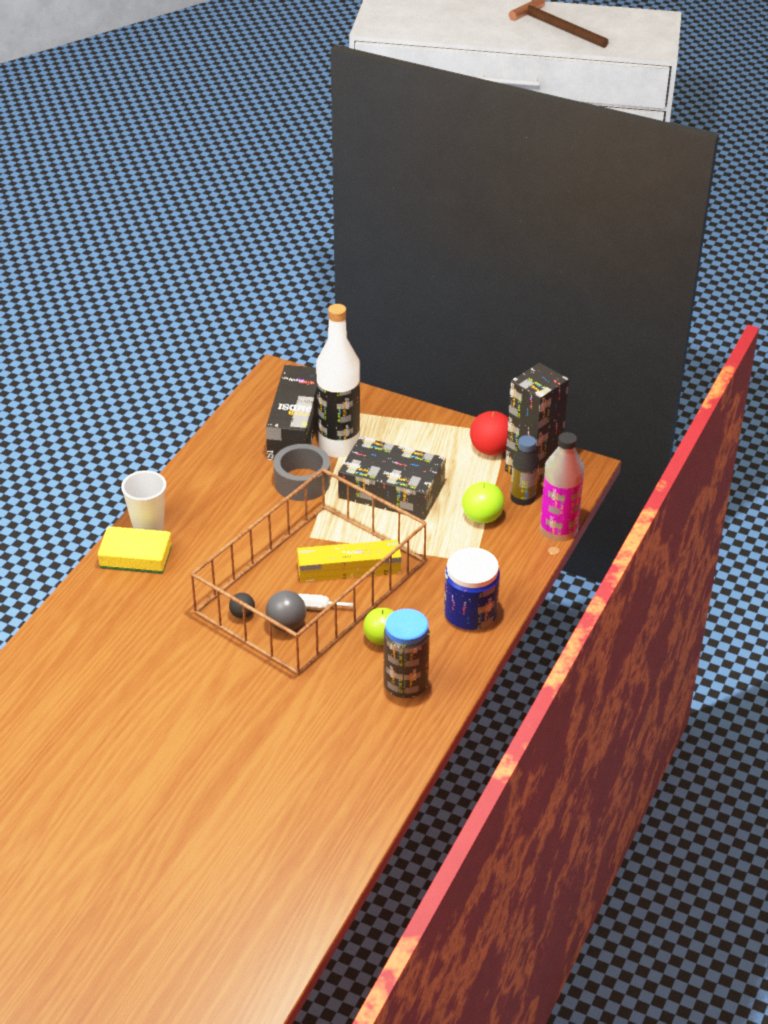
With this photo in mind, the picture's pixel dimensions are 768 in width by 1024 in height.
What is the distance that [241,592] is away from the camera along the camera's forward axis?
9.362 feet

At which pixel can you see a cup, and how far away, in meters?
(145, 500), 2.935 meters

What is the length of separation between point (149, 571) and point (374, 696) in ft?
1.54

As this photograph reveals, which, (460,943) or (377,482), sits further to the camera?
(377,482)

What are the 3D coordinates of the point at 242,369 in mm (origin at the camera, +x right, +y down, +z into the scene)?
(-356, -359, 4396)

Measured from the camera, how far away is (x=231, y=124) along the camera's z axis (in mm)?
5312

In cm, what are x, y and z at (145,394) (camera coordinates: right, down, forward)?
(-59.0, -29.1, 431.8)

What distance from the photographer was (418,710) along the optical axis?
2.71 meters

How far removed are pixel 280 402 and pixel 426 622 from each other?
0.67m

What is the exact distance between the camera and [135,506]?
294.9 cm

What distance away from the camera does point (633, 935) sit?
314.6 cm

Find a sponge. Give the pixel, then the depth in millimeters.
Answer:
(135,550), 2933 millimeters

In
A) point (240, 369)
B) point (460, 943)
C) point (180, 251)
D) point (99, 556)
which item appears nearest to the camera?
point (460, 943)

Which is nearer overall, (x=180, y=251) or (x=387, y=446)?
(x=387, y=446)

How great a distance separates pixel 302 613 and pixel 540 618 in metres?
1.04

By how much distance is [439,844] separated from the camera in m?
3.29

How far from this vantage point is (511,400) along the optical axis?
9.945ft

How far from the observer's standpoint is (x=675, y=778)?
3.42 m

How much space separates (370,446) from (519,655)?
2.520 ft
